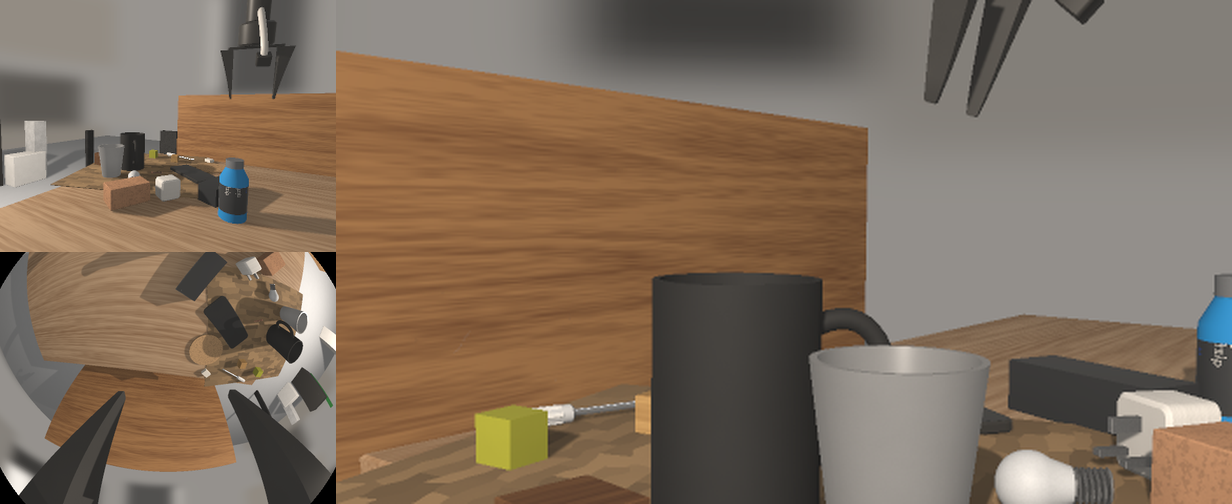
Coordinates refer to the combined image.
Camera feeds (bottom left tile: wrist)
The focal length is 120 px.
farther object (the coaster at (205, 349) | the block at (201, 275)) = coaster
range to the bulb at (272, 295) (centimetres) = 16.4
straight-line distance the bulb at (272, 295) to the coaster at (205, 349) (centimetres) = 25.7
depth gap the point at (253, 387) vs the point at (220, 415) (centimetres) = 86.2
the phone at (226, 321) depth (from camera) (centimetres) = 24.8
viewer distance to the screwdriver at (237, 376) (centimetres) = 37.4
